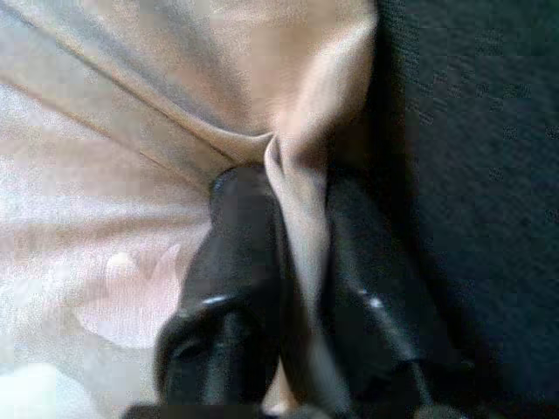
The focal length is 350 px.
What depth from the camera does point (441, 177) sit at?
62 mm

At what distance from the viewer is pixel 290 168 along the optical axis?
2.67 inches

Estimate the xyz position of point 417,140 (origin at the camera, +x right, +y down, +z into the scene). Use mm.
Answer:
(26, -12, 64)

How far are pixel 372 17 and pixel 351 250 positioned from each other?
0.138 feet

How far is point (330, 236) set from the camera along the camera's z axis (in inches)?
2.40

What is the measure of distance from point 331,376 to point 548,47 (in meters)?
0.06

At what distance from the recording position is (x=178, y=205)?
8.8 cm

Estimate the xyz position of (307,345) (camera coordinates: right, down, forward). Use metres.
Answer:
(0.005, 0.023, 0.059)

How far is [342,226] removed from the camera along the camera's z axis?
61 millimetres

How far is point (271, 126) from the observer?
0.248ft

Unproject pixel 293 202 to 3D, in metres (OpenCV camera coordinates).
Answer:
(0.003, -0.001, 0.065)

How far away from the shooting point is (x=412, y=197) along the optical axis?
0.07 metres

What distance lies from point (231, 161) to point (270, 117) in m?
0.01

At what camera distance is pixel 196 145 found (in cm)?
8.4

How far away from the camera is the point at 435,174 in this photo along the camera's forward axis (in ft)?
0.21
